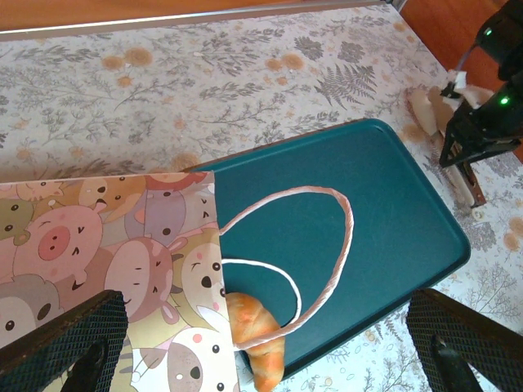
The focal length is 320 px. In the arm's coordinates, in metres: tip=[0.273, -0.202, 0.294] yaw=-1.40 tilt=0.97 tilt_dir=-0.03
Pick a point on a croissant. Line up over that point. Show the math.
Croissant: at (251, 320)
Spot straight below the gripper: (218, 332)
Error right in the image ≈ 0.048 m
Error up in the image ≈ 0.020 m
Image right, in the arm's axes = (cos(yaw), sin(yaw)) = (cos(-1.40), sin(-1.40)) = (0.170, -0.985)
Image up, in the arm's axes = (-sin(yaw), cos(yaw)) = (0.985, 0.170)
Move = error right × image right + error up × image up = 0.048 × (0.170, -0.985) + 0.020 × (0.985, 0.170) = (0.028, -0.044) m
Target = tip + move = (0.273, -0.202) + (0.028, -0.044) = (0.301, -0.246) m
Distance to move = √(0.028² + (-0.044)²) = 0.052 m
Lined up before the move (within 0.02 m)? 0.052 ≥ 0.02, so no
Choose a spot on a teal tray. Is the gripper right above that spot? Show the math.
Teal tray: at (409, 242)
Spot straight below the gripper: (218, 332)
Error right in the image ≈ 0.293 m
Error up in the image ≈ 0.135 m
Image right, in the arm's axes = (cos(yaw), sin(yaw)) = (cos(-1.40), sin(-1.40)) = (0.170, -0.985)
Image up, in the arm's axes = (-sin(yaw), cos(yaw)) = (0.985, 0.170)
Move = error right × image right + error up × image up = 0.293 × (0.170, -0.985) + 0.135 × (0.985, 0.170) = (0.183, -0.266) m
Target = tip + move = (0.273, -0.202) + (0.183, -0.266) = (0.456, -0.468) m
Distance to move = √(0.183² + (-0.266)²) = 0.323 m
Lined up (within 0.02 m)? 0.323 ≥ 0.02, so no
